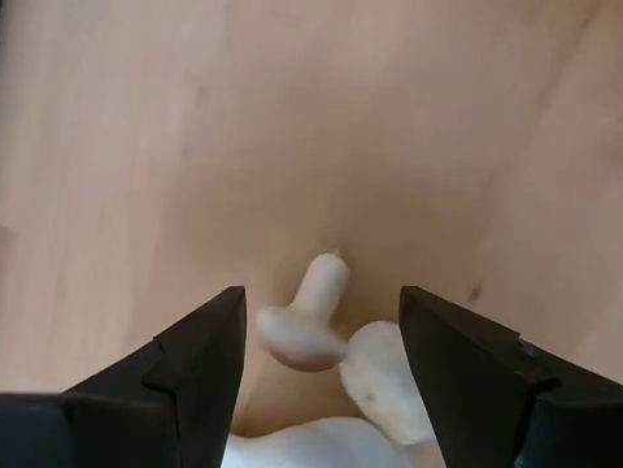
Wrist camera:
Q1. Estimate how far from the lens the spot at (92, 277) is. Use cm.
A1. About 13.8cm.

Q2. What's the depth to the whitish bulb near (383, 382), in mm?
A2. About 121mm.

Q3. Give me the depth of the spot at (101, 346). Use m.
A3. The spot at (101, 346) sits about 0.145m away.

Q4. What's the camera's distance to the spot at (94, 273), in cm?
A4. About 13.8cm from the camera.

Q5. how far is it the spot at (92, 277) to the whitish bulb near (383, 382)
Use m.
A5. About 0.100m.

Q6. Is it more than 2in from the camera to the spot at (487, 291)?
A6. yes

